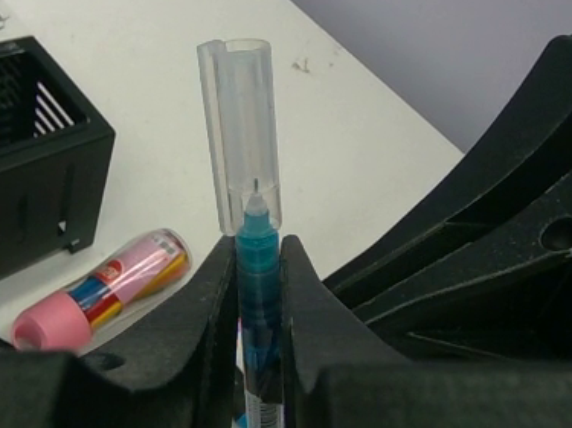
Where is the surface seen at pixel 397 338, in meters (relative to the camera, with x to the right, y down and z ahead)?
(0.027, 0.030, 0.147)

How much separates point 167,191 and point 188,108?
0.390 feet

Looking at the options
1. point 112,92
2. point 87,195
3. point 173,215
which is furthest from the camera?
point 112,92

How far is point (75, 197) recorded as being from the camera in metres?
0.409

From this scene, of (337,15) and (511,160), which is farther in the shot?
(337,15)

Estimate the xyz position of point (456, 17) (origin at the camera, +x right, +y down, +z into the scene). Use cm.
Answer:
(21.3, -24.6, 72.8)

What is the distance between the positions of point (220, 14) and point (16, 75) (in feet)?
1.267

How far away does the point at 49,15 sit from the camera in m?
0.634

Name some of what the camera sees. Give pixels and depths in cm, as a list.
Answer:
- cap [235, 121]: 11.2 cm
- pink-gold tube [104, 290]: 41.6 cm

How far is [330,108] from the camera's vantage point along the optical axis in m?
0.706

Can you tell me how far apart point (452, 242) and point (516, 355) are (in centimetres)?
3.3

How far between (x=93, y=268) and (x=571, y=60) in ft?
1.189

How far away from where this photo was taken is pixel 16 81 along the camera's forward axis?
0.417 meters

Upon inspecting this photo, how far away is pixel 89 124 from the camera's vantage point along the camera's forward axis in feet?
1.252

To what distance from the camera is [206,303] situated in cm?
10.5

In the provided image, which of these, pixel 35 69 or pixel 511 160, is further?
pixel 35 69

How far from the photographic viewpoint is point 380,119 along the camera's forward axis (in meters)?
0.728

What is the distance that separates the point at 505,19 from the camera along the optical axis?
2.256ft
